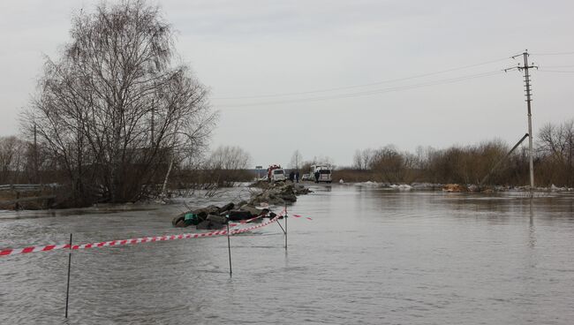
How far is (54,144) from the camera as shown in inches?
1415

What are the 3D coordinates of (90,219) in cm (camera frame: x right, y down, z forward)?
(-908, 263, 2627)

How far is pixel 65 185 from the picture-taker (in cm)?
3638

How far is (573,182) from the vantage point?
185ft

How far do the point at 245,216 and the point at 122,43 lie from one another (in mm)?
19599

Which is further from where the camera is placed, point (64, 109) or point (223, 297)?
point (64, 109)

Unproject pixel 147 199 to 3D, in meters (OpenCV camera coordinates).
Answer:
(-10.21, 2.69, 41.75)

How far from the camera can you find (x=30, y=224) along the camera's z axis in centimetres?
2369

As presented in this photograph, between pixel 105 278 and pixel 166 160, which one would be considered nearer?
pixel 105 278

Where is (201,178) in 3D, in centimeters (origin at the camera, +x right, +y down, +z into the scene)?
(-880, 169, 5869)

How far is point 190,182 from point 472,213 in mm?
29710

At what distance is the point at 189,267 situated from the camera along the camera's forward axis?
40.3ft

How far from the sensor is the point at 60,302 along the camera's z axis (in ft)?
29.8

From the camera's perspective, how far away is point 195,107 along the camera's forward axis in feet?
135

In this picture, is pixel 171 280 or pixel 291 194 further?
pixel 291 194

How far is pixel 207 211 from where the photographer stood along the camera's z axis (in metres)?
22.7

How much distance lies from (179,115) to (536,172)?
40.4 m

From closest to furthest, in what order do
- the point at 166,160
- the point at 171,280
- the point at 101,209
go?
the point at 171,280
the point at 101,209
the point at 166,160

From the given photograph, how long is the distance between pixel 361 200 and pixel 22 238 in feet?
88.3

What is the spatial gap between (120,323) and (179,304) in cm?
122

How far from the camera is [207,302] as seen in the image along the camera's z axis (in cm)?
879

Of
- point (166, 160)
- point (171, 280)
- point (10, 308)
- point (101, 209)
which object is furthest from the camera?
point (166, 160)

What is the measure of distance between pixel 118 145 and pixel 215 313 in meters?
31.8
